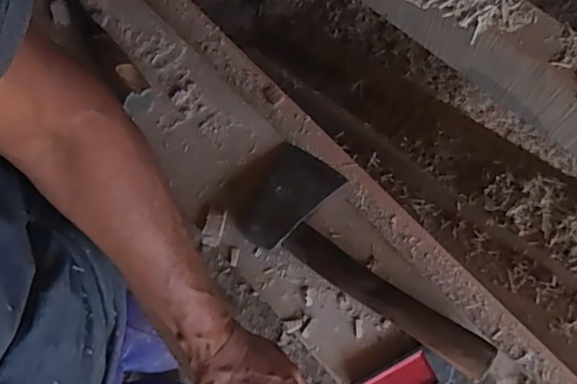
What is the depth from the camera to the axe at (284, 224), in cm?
55.1
